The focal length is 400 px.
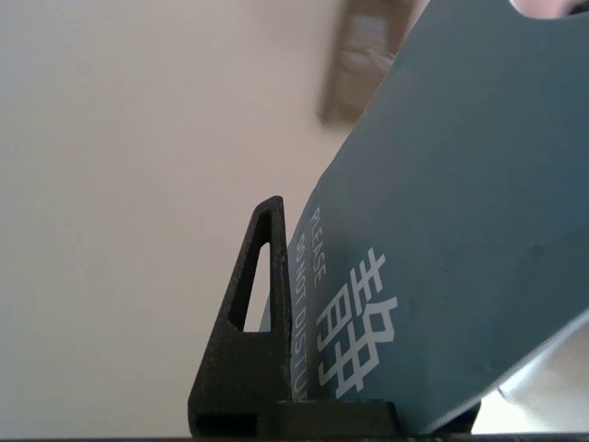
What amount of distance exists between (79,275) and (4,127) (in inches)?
7.84

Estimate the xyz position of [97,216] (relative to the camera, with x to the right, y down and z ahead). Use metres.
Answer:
(-0.236, -0.005, 0.457)

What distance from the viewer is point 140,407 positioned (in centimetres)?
66.3

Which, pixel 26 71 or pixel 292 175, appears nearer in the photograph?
pixel 26 71

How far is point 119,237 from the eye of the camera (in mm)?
479

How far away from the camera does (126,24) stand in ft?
1.189

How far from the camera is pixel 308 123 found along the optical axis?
463 millimetres

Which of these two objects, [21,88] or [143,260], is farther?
[143,260]

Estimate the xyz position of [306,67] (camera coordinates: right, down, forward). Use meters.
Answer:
(0.011, -0.163, 0.428)

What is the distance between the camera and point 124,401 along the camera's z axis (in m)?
0.646

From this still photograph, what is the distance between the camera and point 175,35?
378mm

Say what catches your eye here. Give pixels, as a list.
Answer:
- sign (492, 215)

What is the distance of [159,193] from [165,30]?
17.7 cm

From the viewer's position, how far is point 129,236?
482 mm

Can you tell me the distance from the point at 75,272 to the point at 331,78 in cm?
39.2

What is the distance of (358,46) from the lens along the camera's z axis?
16.94 inches

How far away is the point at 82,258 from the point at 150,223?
100mm
